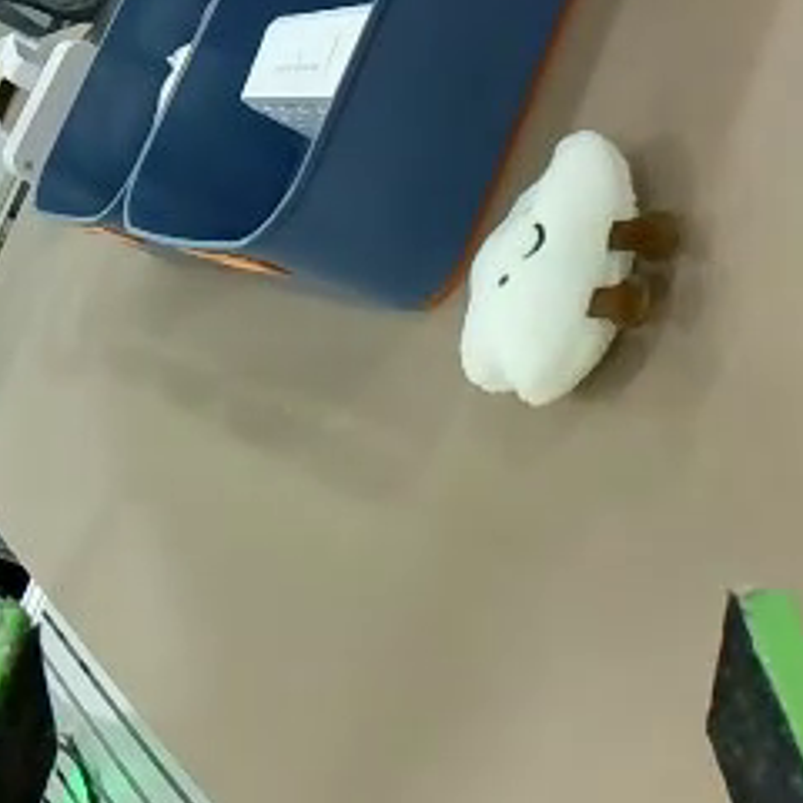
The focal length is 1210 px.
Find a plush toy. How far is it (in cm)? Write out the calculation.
Position in the image: (550, 286)
Opposite edges: (479, 387), (632, 193)
Size in the image = √((632 − 479)² + (387 − 193)²) = 247 px
Physical size ≈ 9.1 cm
Distance from the camera = focal length × physical size ÷ size in the image = 1210 × 9.1 ÷ 247 = 44.6 cm
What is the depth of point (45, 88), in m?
2.067
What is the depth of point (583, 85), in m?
0.521
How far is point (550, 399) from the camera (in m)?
0.430
